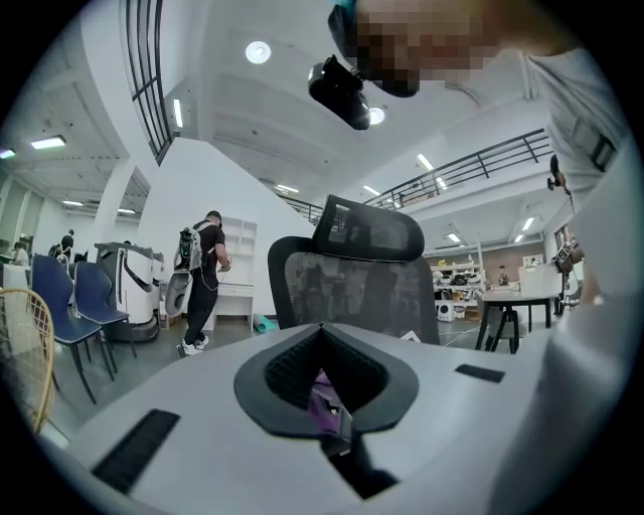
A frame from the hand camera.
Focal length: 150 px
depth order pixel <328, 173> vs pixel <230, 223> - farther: pixel <328, 173>
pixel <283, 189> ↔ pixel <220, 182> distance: 5.5 m
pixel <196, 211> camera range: 2.2 m
